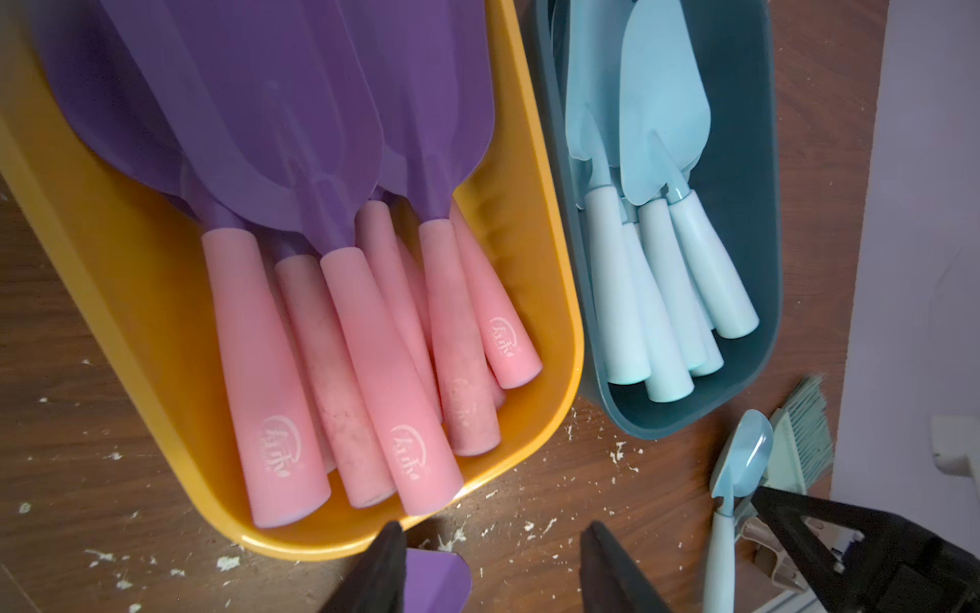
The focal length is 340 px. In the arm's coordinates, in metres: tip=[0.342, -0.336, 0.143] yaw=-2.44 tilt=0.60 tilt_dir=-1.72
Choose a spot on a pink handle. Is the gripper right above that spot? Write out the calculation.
Pink handle: pixel (287, 486)
Spot straight below the gripper: (433, 443)
Error right in the image ≈ -0.053 m
Error up in the image ≈ -0.008 m
Image right, in the arm's axes = (cos(yaw), sin(yaw)) = (cos(-2.44), sin(-2.44)) = (-0.764, -0.645)
Image up, in the arm's axes = (-sin(yaw), cos(yaw)) = (0.645, -0.764)
Move = error right · image right + error up · image up = -0.053 · (-0.764, -0.645) + (-0.008) · (0.645, -0.764) = (0.035, 0.040) m
New position = tip + move = (0.342, -0.336) + (0.035, 0.040) = (0.377, -0.296) m
Distance to move = √(0.035² + 0.040²) = 0.053 m
Lined up (within 0.02 m)? 0.053 ≥ 0.02, so no
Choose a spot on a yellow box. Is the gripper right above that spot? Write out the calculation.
Yellow box: pixel (120, 245)
Spot straight below the gripper: (433, 443)
Error right in the image ≈ -0.099 m
Error up in the image ≈ 0.073 m
Image right, in the arm's axes = (cos(yaw), sin(yaw)) = (cos(-2.44), sin(-2.44)) = (-0.764, -0.645)
Image up, in the arm's axes = (-sin(yaw), cos(yaw)) = (0.645, -0.764)
Move = error right · image right + error up · image up = -0.099 · (-0.764, -0.645) + 0.073 · (0.645, -0.764) = (0.123, 0.008) m
New position = tip + move = (0.342, -0.336) + (0.123, 0.008) = (0.465, -0.328) m
Distance to move = √(0.123² + 0.008²) = 0.123 m
Lined up (within 0.02 m)? 0.123 ≥ 0.02, so no
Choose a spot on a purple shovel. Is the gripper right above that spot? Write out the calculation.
Purple shovel: pixel (253, 75)
Spot straight below the gripper: (433, 443)
Error right in the image ≈ -0.057 m
Error up in the image ≈ 0.132 m
Image right, in the arm's axes = (cos(yaw), sin(yaw)) = (cos(-2.44), sin(-2.44)) = (-0.764, -0.645)
Image up, in the arm's axes = (-sin(yaw), cos(yaw)) = (0.645, -0.764)
Move = error right · image right + error up · image up = -0.057 · (-0.764, -0.645) + 0.132 · (0.645, -0.764) = (0.129, -0.064) m
New position = tip + move = (0.342, -0.336) + (0.129, -0.064) = (0.471, -0.400) m
Distance to move = √(0.129² + (-0.064)²) = 0.144 m
Lined up (within 0.02 m)? 0.144 ≥ 0.02, so no
